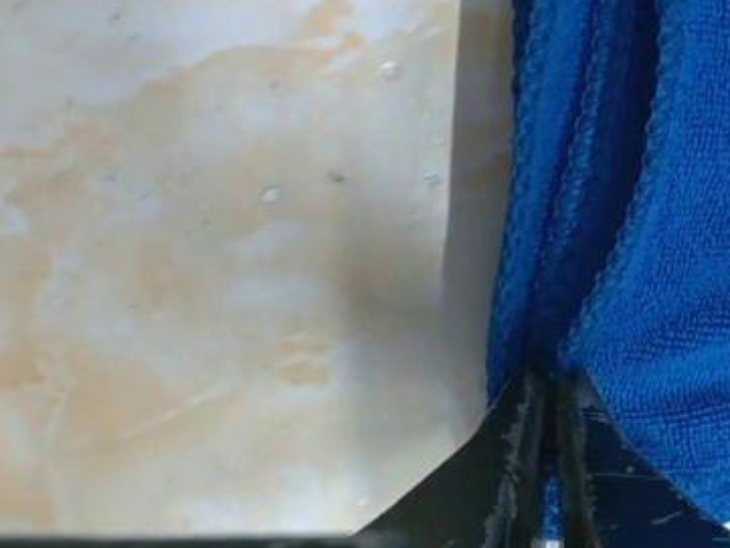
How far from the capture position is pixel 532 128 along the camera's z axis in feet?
0.427

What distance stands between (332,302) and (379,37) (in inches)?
1.60

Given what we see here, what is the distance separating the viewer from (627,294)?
0.464ft

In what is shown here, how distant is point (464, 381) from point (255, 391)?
0.112ft

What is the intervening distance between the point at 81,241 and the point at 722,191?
0.099m

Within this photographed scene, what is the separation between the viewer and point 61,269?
130 mm

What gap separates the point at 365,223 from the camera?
0.444 ft

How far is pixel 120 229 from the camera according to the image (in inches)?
5.09

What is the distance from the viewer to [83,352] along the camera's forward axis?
0.134 metres

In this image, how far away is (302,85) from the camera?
12.7cm

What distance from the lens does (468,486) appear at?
0.307 ft

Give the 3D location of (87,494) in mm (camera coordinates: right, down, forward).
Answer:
(-41, 33, 142)

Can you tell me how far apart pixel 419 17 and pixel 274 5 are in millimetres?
20

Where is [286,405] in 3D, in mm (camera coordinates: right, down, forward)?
(-12, 21, 144)

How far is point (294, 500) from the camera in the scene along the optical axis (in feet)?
0.492

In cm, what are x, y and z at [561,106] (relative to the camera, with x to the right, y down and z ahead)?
(3.0, -2.6, 13.1)

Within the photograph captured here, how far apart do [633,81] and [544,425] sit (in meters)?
0.055

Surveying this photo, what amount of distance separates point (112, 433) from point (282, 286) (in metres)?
0.033
